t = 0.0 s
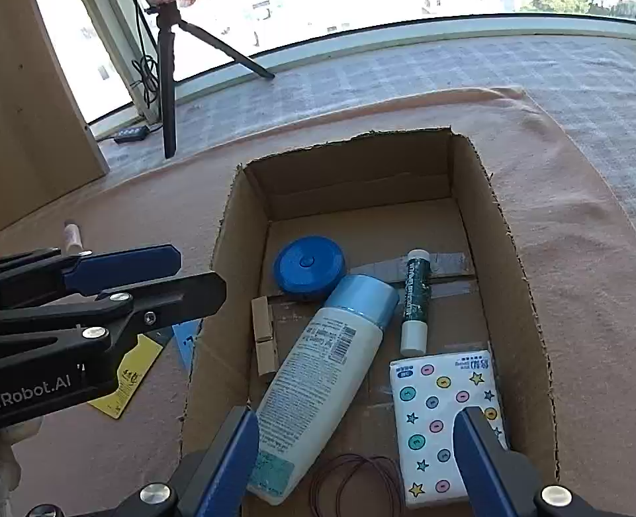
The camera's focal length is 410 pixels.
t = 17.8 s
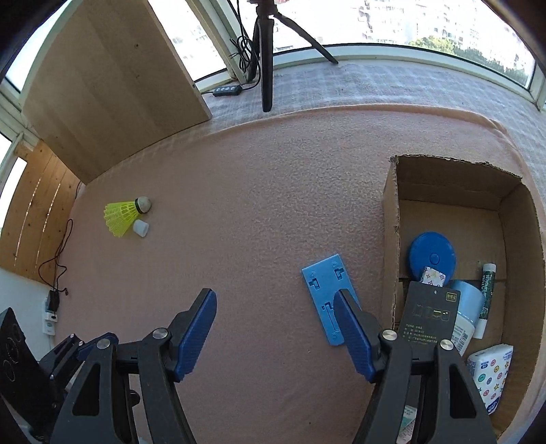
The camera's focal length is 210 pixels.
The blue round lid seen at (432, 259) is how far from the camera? 123 millimetres
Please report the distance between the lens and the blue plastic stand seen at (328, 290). 159 millimetres
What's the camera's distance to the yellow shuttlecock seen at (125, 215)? 255 millimetres
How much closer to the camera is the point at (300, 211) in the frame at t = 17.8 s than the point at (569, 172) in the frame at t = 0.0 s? 100 millimetres
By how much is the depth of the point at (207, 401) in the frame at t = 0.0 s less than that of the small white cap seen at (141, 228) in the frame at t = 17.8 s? 61 millimetres
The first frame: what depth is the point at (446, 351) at 221 millimetres
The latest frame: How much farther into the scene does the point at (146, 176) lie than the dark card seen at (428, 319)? 200 millimetres
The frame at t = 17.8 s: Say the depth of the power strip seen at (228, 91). 305 millimetres
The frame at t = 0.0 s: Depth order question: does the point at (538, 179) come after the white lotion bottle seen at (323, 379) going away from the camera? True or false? True
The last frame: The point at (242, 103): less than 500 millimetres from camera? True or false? True
